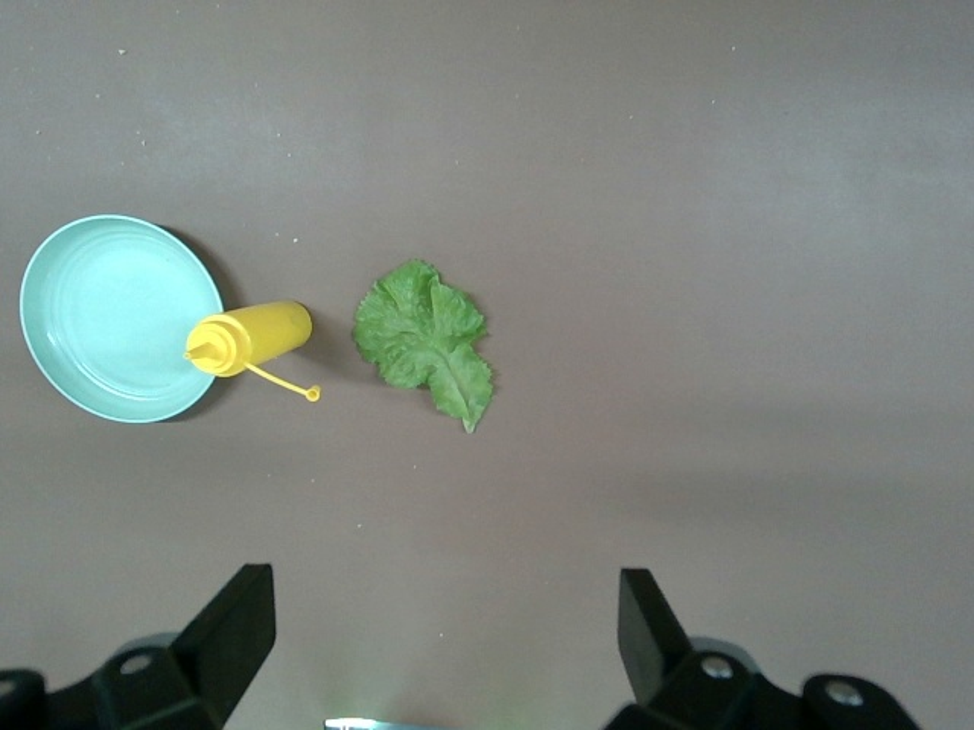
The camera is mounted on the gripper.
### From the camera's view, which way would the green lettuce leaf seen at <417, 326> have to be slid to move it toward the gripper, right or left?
right

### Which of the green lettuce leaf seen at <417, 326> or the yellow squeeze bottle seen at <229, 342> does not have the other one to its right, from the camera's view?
the green lettuce leaf

